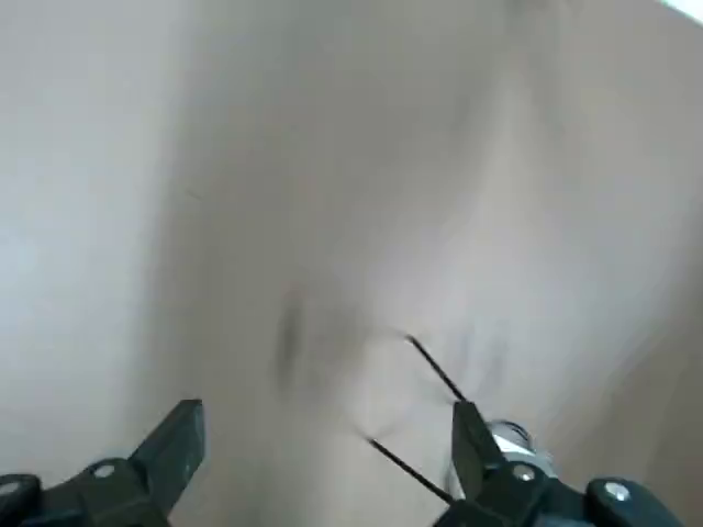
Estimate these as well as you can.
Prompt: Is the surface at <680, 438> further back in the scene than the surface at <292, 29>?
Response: Yep.

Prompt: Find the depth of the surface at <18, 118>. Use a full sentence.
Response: The surface at <18, 118> lies at roughly 11.2 inches from the camera.

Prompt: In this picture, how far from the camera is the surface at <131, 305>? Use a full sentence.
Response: The camera sees the surface at <131, 305> at a depth of 13.1 inches.

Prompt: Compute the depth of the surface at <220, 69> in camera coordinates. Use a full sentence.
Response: In camera coordinates, the surface at <220, 69> has a depth of 12.6 inches.

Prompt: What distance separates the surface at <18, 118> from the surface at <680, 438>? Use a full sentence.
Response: Measured point to point, the surface at <18, 118> and the surface at <680, 438> are 34.5 inches apart.

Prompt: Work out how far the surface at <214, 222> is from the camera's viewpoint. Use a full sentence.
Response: The distance from the camera to the surface at <214, 222> is 13.4 inches.

